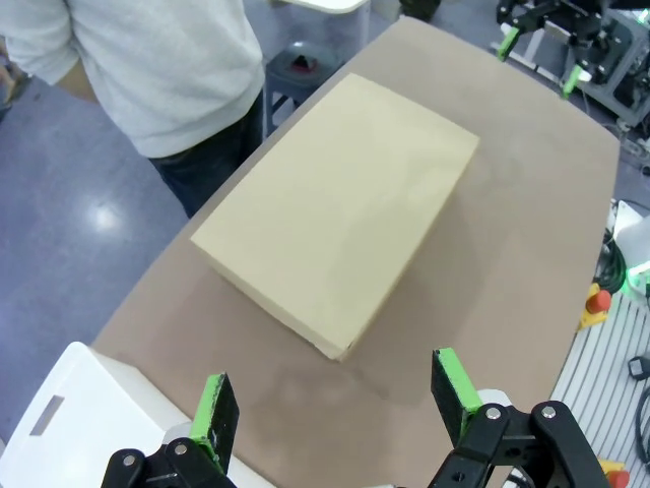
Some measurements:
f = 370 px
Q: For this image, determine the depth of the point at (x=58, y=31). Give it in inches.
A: That's 13.1 inches.
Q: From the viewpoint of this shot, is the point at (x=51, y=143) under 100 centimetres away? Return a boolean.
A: False
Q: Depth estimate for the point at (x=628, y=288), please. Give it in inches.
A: Somewhere near 24.0 inches.
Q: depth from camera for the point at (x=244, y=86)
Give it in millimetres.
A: 616 millimetres from the camera.
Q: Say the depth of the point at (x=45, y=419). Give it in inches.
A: Maybe 13.0 inches.
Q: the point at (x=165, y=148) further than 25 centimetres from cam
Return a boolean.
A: True
